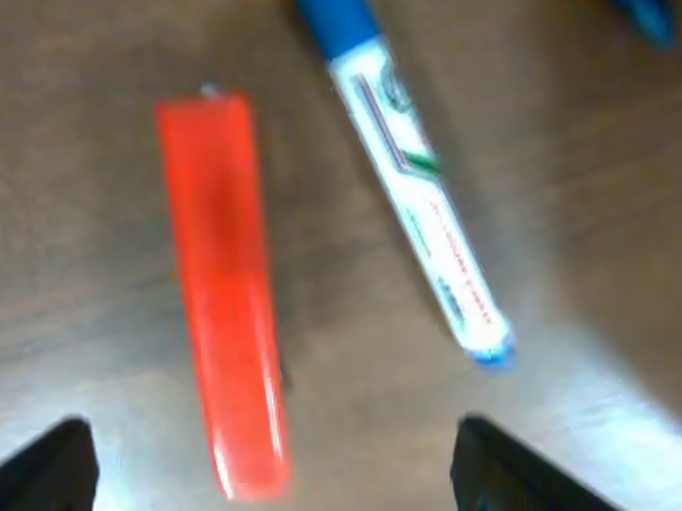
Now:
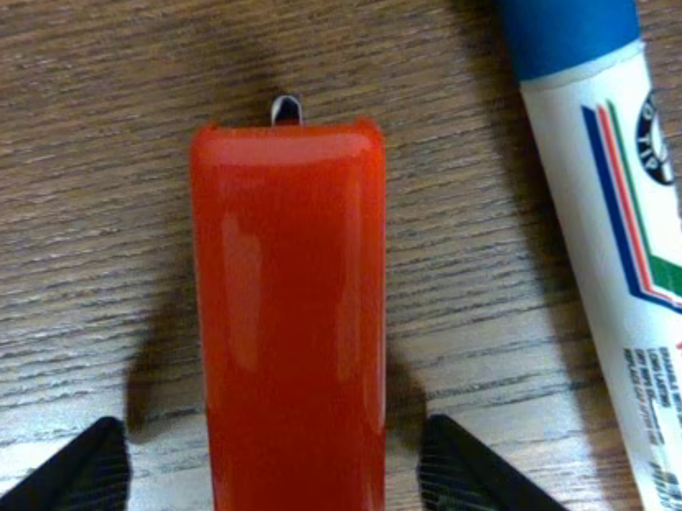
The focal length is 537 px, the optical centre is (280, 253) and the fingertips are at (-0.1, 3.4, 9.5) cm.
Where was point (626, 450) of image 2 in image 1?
[426, 276]
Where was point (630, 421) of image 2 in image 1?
[418, 251]
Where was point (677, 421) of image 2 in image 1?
[435, 243]
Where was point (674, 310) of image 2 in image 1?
[420, 179]
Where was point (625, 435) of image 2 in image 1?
[421, 265]
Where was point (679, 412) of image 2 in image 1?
[434, 236]
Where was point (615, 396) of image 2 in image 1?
[407, 237]
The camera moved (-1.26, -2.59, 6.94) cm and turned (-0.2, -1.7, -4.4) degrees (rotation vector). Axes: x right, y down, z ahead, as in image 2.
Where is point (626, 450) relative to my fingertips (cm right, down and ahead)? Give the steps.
Match in image 1: (426, 276)
Lens distortion: small
Corrected for the turn = (426, 276) rotated by (0.2, 1.7, 4.4) degrees = (441, 286)
Parallax in x = 441 − 626 = -185 px
Pixels from centre = 441 − 280 = 161 px
Depth = (focal length × move right − pixels from centre × move ahead) ÷ parallax = (537 × (-1.26) − 161 × 6.94) ÷ (-185) = (-676.62 − 1117.34) ÷ (-185) = -1793.96 ÷ (-185) = 9.7 cm
Right of the camera = (x − centre x) × depth ÷ focal length = (626 − 280) × 9.7 ÷ 537 = 6.2 cm
Down from the camera = (y − centre y) × depth ÷ focal length = (450 − 253) × 9.7 ÷ 537 = 3.6 cm
From the fingertips = (right, down, depth) − fingertips = (6.2, 3.6, 9.7) − (-0.1, 3.4, 9.5) = (6.3, 0.2, 0.2) cm
Between the fingers? no
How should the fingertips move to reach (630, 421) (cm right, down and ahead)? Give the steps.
Match in image 1: (418, 251)
Lens distortion: small
Corrected for the turn = (418, 251) rotated by (0.2, 1.7, 4.4) degrees = (435, 260)
Parallax in x = 435 − 630 = -195 px
Pixels from centre = 435 − 280 = 155 px
Depth = (focal length × move right − pixels from centre × move ahead) ÷ parallax = (537 × (-1.26) − 155 × 6.94) ÷ (-195) = (-676.62 − 1075.7) ÷ (-195) = -1752.32 ÷ (-195) = 9.0 cm
Right of the camera = (x − centre x) × depth ÷ focal length = (630 − 280) × 9.0 ÷ 537 = 5.9 cm
Down from the camera = (y − centre y) × depth ÷ focal length = (421 − 253) × 9.0 ÷ 537 = 2.8 cm
From the fingertips = (right, down, depth) − fingertips = (5.9, 2.8, 9.0) − (-0.1, 3.4, 9.5) = (6.0, -0.6, -0.5) cm
Between the fingers? no
